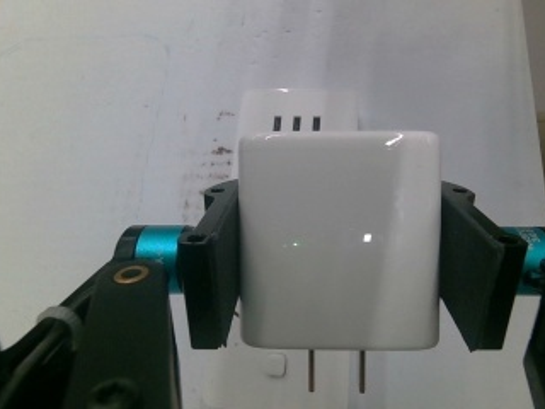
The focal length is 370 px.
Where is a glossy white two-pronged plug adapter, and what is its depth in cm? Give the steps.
Pixel: (339, 183)
Endpoints: (240, 219), (438, 219)
Apparent size = 438 - 240 = 198 px
Physical size: about 4.7 cm
Depth = focal length * physical size / apparent size = 370 * 4.7 / 198 = 8.8 cm
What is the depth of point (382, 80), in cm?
29.6
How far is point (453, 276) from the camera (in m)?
0.084
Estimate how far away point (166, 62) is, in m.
0.326
